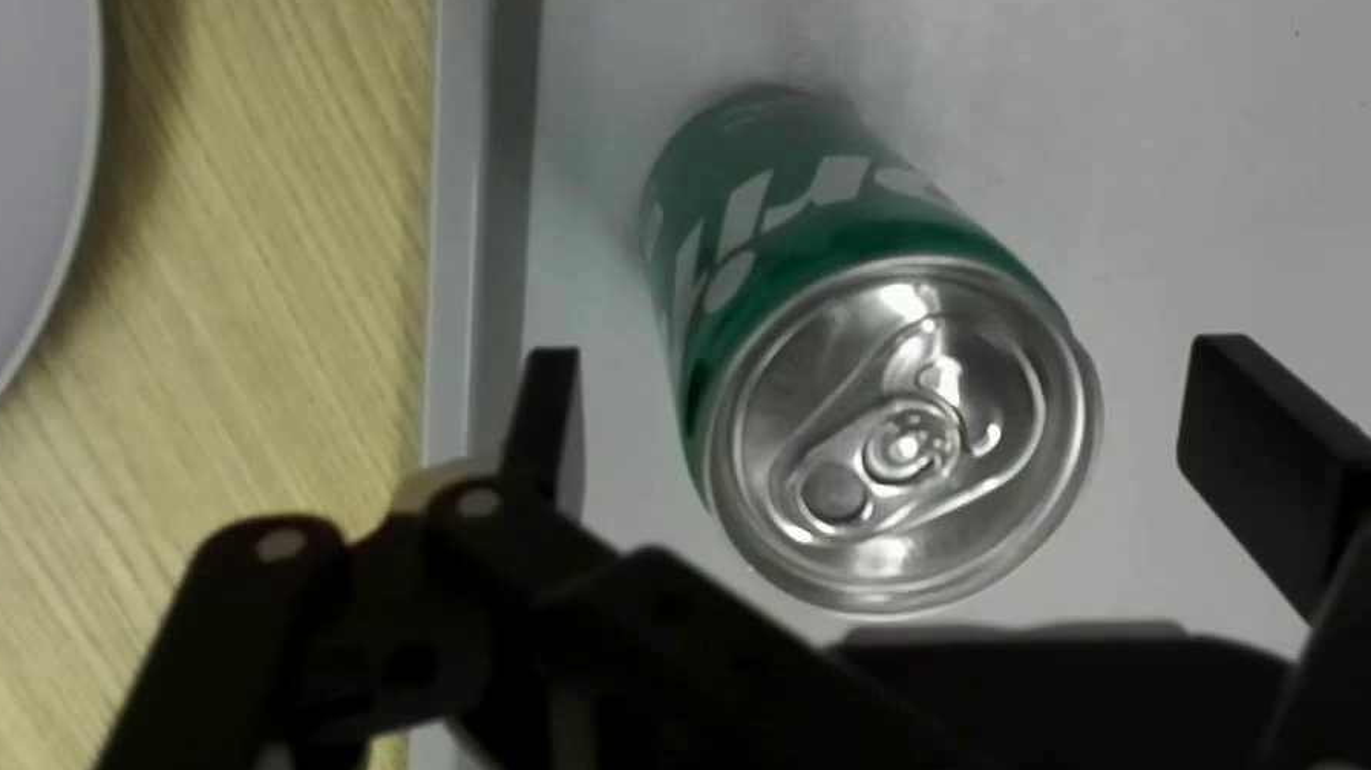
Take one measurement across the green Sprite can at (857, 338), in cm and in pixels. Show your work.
Real size: about 5.3 cm
Endpoints: (706, 506), (967, 217)
Size in the image = sqrt((967 - 706)^2 + (506 - 217)^2) = 389 px
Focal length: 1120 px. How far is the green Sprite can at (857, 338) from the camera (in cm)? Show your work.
Distance = focal length * real size / size in the image = 1120 * 5.3 / 389 = 15.3 cm
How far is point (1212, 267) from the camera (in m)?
0.26
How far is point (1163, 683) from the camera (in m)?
0.09
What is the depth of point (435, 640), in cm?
11.4
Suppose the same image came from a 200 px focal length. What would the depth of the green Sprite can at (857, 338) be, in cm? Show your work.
Distance = focal length * real size / size in the image = 200 * 5.3 / 389 = 2.7 cm
